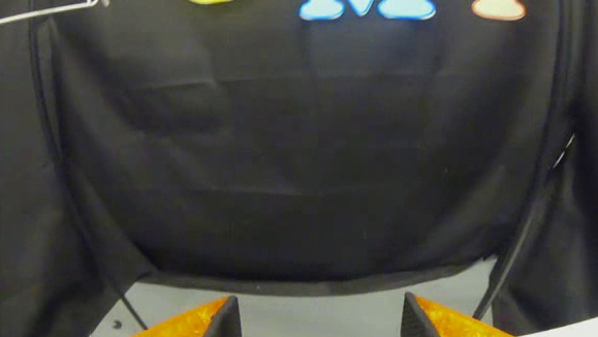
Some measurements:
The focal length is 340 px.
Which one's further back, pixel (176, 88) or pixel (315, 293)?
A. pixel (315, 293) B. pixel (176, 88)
A. pixel (315, 293)
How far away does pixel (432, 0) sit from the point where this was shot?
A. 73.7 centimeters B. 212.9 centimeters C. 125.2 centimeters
A. 73.7 centimeters
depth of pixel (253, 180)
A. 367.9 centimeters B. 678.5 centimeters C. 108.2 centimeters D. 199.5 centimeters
C. 108.2 centimeters
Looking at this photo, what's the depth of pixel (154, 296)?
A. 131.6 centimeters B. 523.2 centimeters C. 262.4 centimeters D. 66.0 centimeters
A. 131.6 centimeters
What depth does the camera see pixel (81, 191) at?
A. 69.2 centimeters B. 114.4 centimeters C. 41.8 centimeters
B. 114.4 centimeters
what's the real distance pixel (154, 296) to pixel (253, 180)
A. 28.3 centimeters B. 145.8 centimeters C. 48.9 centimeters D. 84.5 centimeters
D. 84.5 centimeters
